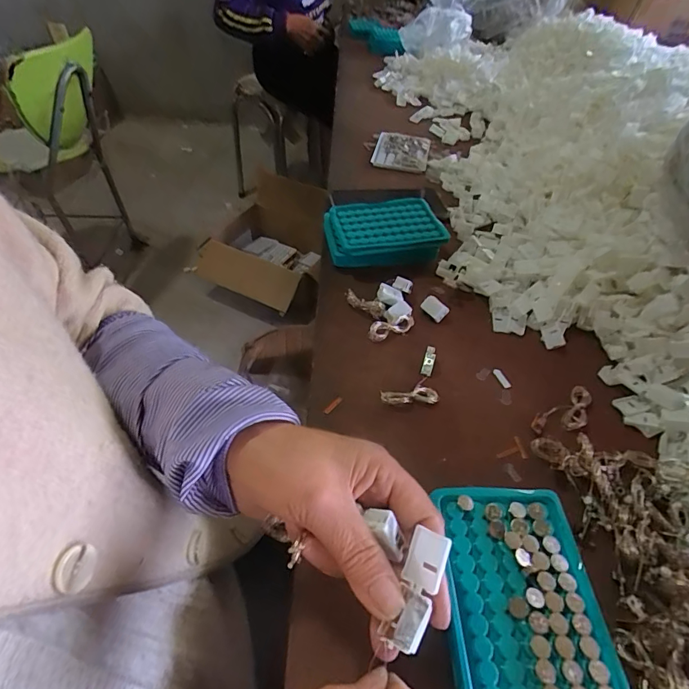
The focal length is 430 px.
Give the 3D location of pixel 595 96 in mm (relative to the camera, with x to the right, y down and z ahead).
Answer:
(469, -463, 795)

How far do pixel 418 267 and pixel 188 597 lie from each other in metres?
0.42

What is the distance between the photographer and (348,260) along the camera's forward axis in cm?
52.6

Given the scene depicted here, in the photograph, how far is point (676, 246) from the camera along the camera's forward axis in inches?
17.52

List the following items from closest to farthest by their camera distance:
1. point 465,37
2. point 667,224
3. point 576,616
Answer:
point 576,616 < point 667,224 < point 465,37

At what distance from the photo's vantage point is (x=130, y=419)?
0.28 meters

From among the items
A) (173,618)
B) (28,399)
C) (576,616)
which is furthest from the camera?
(173,618)

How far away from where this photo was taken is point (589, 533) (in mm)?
326

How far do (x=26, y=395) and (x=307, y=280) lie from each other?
4.149 feet

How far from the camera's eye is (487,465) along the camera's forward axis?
1.208 feet

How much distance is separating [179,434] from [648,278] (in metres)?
0.50

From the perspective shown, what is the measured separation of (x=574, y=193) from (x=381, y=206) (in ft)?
0.93

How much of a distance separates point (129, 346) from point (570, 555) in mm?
341

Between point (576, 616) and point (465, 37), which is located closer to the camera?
point (576, 616)

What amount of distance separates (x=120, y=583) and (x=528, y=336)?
436 mm

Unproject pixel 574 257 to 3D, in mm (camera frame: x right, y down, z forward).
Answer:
(276, -104, 510)

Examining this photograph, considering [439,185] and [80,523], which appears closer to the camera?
[80,523]

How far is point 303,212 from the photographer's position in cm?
163.2

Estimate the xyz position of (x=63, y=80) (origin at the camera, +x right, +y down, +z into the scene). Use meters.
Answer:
(-0.769, -0.723, 1.165)

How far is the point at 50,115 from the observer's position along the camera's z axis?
1.19m

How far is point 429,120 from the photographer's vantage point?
2.963 ft

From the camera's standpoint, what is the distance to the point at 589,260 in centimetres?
49.6

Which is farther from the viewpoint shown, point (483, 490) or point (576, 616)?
point (483, 490)
